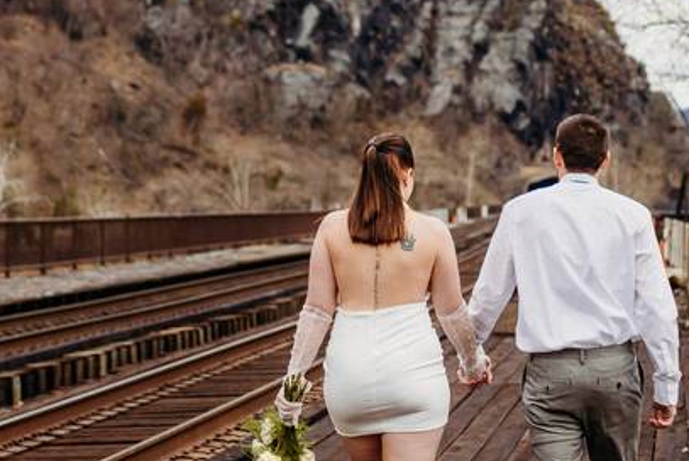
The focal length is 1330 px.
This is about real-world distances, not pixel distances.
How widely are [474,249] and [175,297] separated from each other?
15865 mm

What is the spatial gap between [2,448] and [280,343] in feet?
26.3

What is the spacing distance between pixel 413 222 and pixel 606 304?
79 centimetres

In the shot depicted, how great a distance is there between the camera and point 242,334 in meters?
20.3

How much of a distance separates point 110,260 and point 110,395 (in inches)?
754

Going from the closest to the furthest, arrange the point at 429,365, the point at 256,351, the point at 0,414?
1. the point at 429,365
2. the point at 0,414
3. the point at 256,351

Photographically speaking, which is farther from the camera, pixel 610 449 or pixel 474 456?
pixel 474 456

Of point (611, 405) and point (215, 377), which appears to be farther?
point (215, 377)

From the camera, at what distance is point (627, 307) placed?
5.05 m

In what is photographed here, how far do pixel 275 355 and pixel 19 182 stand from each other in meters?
44.6

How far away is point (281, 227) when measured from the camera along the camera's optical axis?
4826cm

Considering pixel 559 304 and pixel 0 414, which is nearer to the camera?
pixel 559 304

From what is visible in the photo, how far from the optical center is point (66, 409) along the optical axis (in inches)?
523

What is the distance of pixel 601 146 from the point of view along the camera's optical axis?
510 centimetres

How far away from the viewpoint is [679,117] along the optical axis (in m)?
27.3

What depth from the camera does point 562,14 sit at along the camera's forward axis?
27.8m

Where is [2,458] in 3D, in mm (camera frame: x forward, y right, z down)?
(11256, -2875, 1916)

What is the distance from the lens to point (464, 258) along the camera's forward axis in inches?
1427

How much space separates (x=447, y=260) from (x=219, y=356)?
12.7m

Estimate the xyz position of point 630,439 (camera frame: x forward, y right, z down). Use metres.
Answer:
(5.19, 1.12, 0.82)

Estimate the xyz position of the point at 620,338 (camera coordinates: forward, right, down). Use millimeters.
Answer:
(5010, 1047, 408)

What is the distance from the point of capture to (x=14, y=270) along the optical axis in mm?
28384

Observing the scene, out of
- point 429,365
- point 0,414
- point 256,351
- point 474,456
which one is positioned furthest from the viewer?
point 256,351
